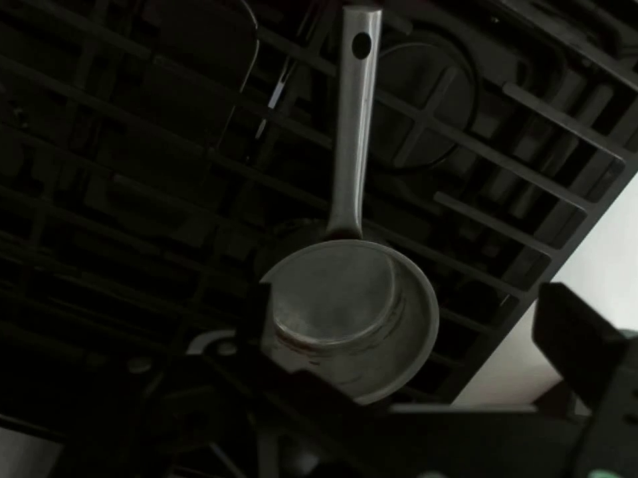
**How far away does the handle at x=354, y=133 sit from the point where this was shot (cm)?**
30.6

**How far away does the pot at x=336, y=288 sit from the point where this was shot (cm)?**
39.8

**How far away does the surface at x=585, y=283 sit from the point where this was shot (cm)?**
53.3

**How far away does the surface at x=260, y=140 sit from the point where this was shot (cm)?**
40.9

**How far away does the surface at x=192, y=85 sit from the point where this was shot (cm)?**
39.3

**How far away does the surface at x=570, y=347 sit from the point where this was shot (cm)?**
13.9

